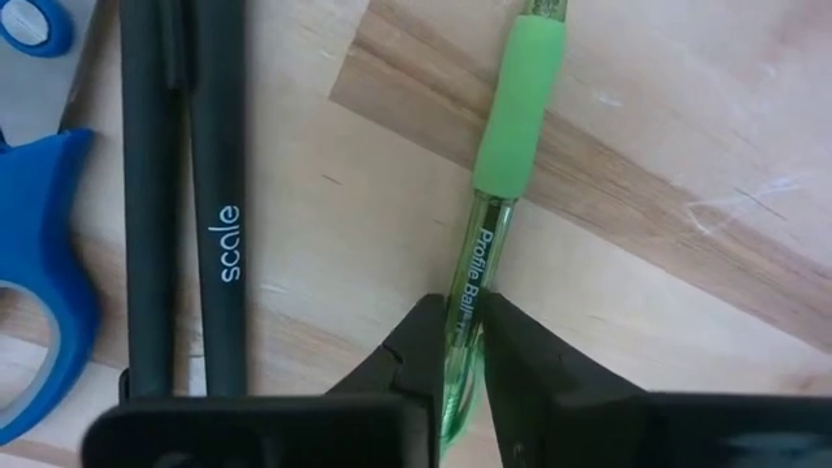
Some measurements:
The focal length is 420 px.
Measure how far the green pen is from the gripper's fingertips. [inches] Digits only.
2.0
Lateral shift needed to align the end effector with the scissors handle (inches)? Digits only. Count left as positive.
3.6
Work out how far the scissors handle is from the camera's viewpoint. [inches] Digits only.
3.6
